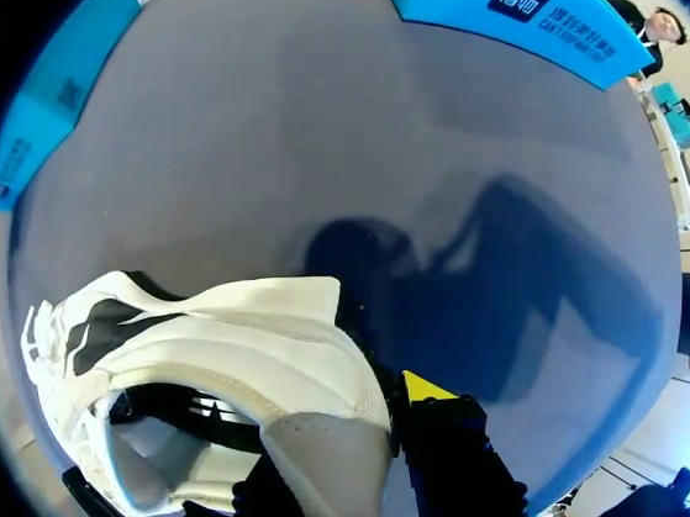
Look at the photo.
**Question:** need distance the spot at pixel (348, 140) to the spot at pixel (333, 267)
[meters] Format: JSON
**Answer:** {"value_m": 0.086}

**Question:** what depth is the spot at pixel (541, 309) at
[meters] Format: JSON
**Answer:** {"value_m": 0.164}

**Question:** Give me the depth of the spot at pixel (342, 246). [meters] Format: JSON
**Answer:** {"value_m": 0.160}

